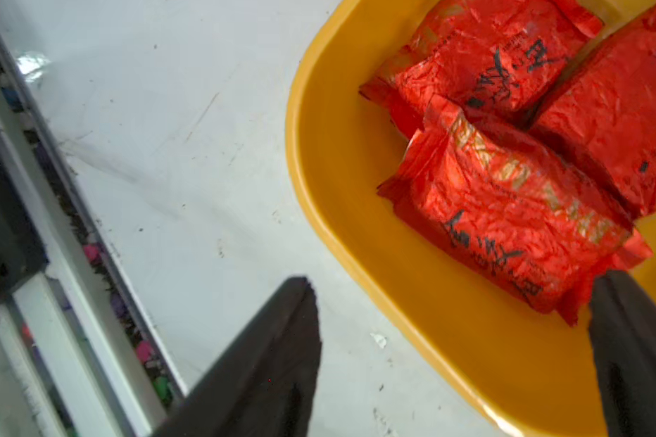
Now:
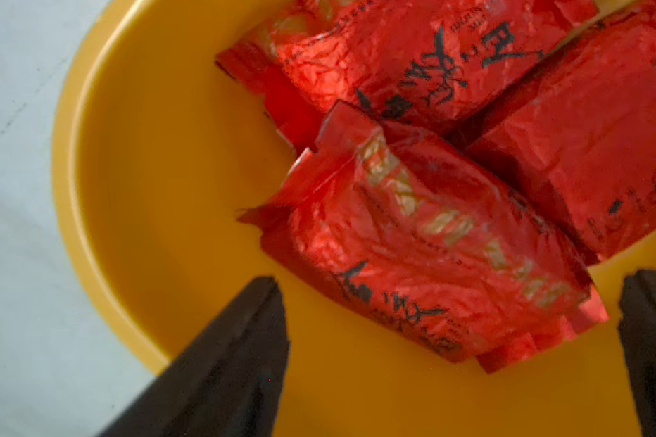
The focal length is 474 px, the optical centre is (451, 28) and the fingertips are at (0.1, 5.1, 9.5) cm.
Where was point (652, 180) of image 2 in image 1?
out of view
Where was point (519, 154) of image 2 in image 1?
[564, 132]
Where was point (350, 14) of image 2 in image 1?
[438, 47]
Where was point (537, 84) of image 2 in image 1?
[569, 80]
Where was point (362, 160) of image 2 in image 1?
[452, 133]
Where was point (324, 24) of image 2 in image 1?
[422, 56]
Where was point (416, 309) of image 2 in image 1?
[502, 252]
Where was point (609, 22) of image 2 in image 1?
[615, 31]
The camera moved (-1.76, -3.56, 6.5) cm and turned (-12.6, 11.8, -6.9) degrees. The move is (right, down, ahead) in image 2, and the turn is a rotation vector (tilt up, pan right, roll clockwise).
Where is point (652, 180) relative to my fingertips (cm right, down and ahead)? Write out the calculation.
Match in image 1: out of view, so can't triangulate
Estimated depth ≈ 14.2 cm
Right of the camera ≈ 6.0 cm
Down from the camera ≈ 4.2 cm
Offset = (right, down, depth) - fingertips = (6.0, 4.2, 14.2) - (0.1, 5.1, 9.5) = (5.9, -0.9, 4.7) cm
Would the fingertips close on that exact spot? no
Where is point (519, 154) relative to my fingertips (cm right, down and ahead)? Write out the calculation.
Match in image 1: (564, 132)
Lens distortion: small
With the camera's turn undone = (564, 132) rotated by (12.6, -11.8, 6.9) degrees = (456, 31)
Disparity in y = 31 - 154 = -123 px
Pixels from centre = 31 - 28 = 3 px
Depth = (focal length × move down - pixels from centre × move ahead) / disparity = (474 × (-3.56) - 3 × 6.5) / (-123) = (-1687.44 - 19.5) / (-123) = -1706.94 / (-123) = 13.9 cm
Right of the camera ≈ 2.0 cm
Down from the camera ≈ 3.4 cm
Offset = (right, down, depth) - fingertips = (2.0, 3.4, 13.9) - (0.1, 5.1, 9.5) = (1.9, -1.7, 4.4) cm
Would the fingertips close on that exact spot? no
